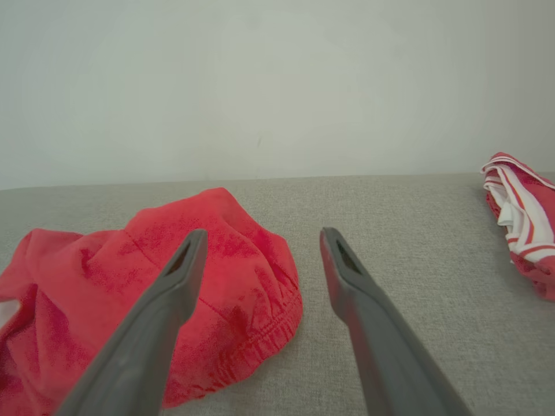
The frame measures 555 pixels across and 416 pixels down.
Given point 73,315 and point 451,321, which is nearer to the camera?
point 73,315

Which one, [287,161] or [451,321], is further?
[287,161]

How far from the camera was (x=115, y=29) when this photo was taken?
0.465 meters

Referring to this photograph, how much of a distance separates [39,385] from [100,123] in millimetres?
549

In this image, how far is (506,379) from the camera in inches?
5.91

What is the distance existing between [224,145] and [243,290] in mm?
426

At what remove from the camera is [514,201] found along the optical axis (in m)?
0.243

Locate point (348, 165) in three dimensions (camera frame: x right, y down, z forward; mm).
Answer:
(127, -77, 525)

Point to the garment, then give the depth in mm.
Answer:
(111,285), 150 mm

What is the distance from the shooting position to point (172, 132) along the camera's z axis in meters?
0.539

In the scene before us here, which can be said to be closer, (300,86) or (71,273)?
(71,273)

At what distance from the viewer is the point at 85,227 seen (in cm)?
31.6

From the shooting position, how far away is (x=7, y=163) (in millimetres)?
622

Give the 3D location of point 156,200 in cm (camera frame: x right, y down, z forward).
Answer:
(-15.4, -1.0, 36.0)

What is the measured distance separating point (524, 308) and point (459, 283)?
41mm

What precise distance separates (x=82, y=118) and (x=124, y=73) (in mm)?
136

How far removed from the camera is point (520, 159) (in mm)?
478

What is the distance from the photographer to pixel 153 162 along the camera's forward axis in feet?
1.889
